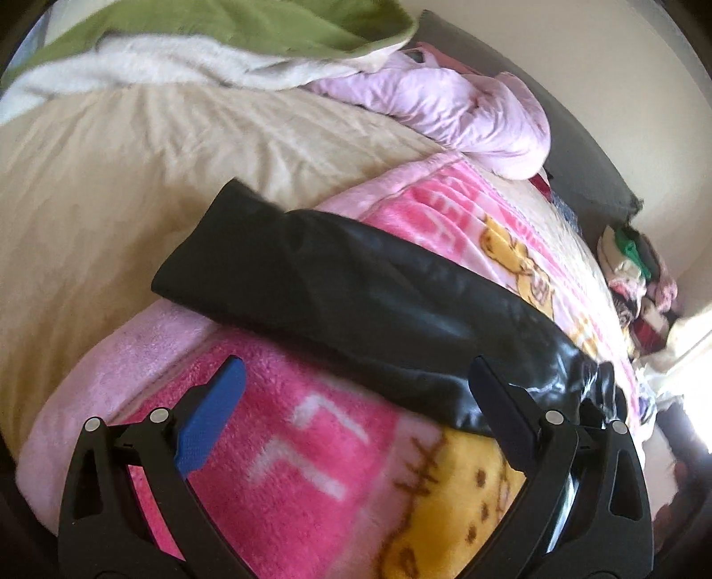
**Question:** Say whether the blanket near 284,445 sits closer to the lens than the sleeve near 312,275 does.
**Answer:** yes

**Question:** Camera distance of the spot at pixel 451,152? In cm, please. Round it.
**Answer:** 58 cm

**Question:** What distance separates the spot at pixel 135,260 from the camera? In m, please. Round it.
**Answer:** 0.14 m

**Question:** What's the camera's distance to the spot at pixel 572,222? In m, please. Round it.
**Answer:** 1.37 m

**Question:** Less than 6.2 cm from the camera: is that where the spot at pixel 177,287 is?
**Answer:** no

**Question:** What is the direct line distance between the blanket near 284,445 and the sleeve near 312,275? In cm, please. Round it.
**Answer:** 9 cm

